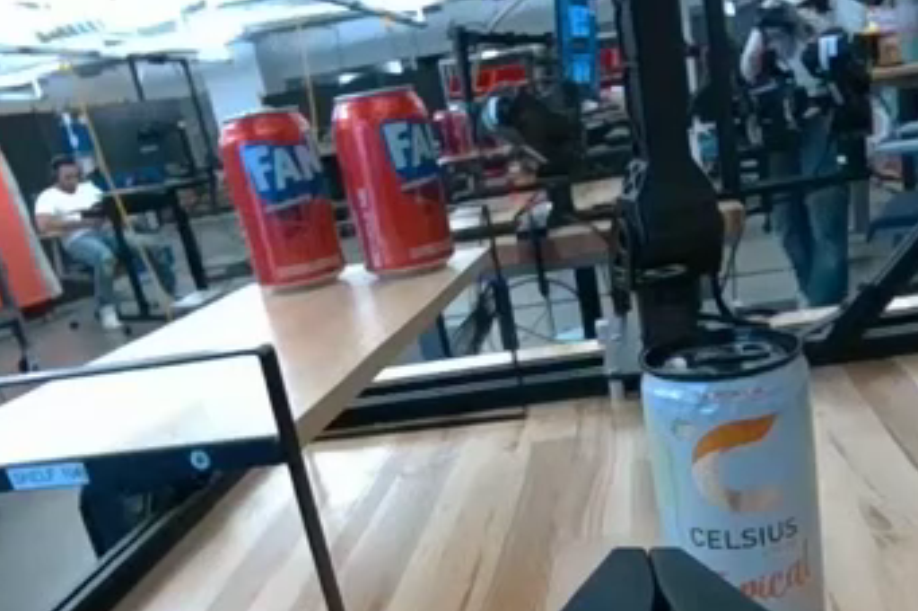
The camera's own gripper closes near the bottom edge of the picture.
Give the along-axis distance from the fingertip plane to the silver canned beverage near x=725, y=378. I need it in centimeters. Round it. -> Looks like 17 centimeters.
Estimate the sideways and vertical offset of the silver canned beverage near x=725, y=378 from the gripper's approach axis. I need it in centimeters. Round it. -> It's 4 centimeters to the right and 2 centimeters down.
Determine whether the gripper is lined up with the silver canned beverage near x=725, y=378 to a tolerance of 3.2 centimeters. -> Nope.
